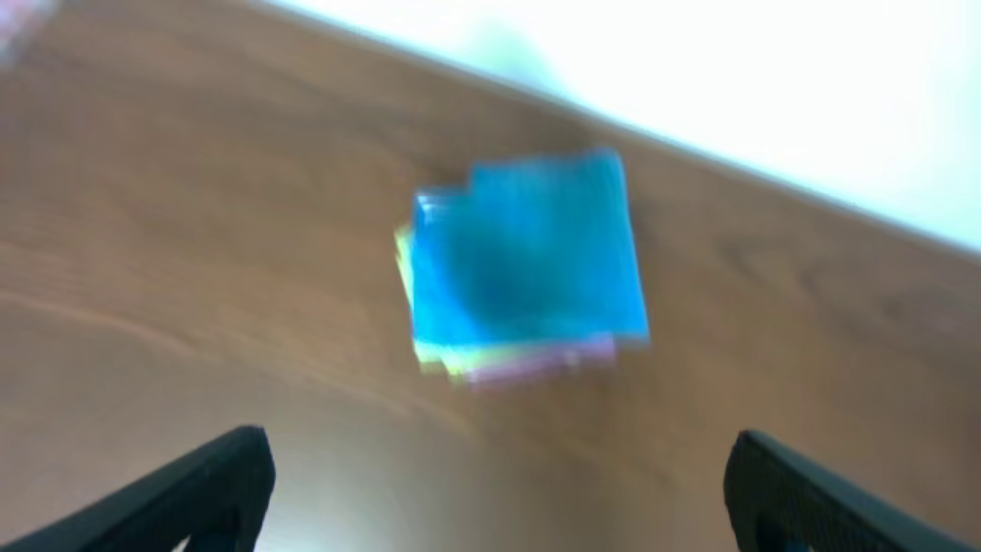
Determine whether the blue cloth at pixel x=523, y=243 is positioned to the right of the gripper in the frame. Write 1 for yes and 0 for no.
1

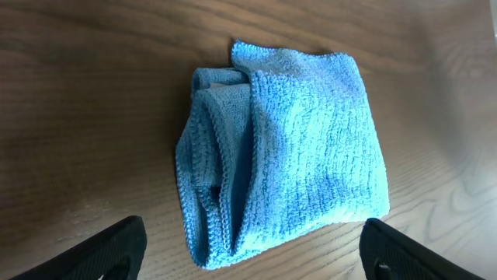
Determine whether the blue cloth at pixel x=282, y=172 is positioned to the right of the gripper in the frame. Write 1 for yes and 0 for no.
1

